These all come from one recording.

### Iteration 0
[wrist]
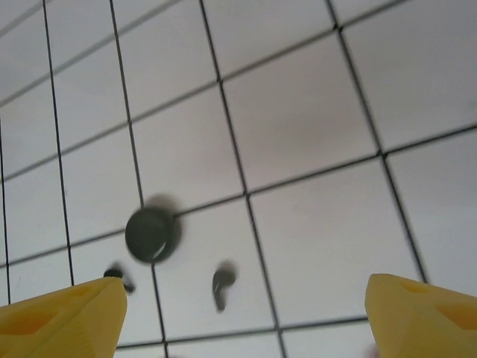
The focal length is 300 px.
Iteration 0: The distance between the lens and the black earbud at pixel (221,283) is 22 centimetres.
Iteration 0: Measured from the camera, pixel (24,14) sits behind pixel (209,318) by 14 centimetres.

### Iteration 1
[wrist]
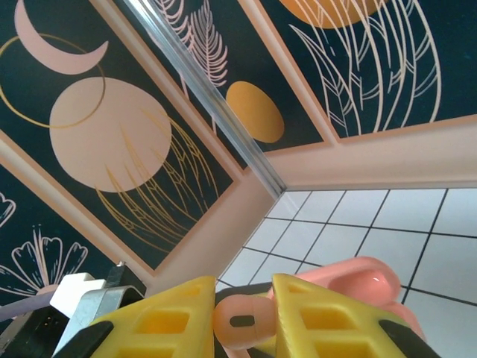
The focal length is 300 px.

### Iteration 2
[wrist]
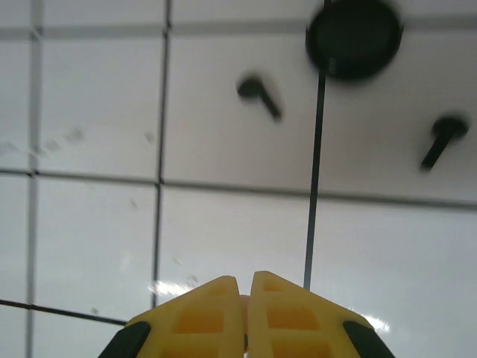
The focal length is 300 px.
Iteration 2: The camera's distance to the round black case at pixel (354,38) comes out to 16 centimetres.
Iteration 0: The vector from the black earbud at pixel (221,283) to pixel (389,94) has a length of 18 centimetres.
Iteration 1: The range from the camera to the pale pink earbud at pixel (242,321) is 8 centimetres.
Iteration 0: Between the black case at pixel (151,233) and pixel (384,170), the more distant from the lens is the black case at pixel (151,233).
